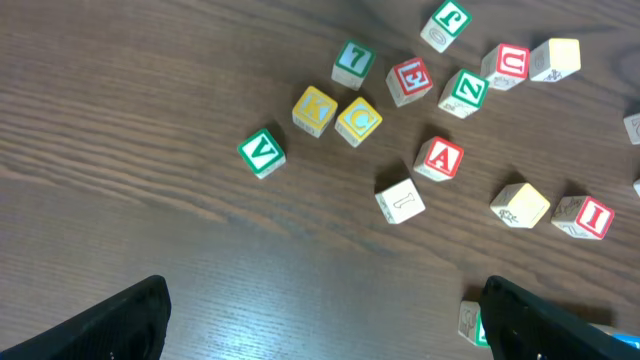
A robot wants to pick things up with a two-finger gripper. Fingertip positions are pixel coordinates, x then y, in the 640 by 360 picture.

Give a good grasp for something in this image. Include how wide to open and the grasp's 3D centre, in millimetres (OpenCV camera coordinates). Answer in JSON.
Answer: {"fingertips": [[405, 145], [460, 178]], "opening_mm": 61, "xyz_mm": [105, -18, 308]}

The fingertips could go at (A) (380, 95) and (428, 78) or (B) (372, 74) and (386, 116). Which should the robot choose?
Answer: A

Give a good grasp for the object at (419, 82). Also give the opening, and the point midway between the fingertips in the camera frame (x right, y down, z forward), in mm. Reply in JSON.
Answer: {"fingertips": [[375, 102], [432, 69]], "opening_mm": 68, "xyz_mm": [79, -92, 315]}

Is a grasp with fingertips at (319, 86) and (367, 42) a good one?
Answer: Yes

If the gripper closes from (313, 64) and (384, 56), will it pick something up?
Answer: Yes

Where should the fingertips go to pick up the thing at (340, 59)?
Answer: [[327, 57], [375, 82]]

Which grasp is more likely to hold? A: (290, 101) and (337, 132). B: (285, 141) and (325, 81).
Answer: B

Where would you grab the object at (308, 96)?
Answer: [[293, 141], [331, 90]]

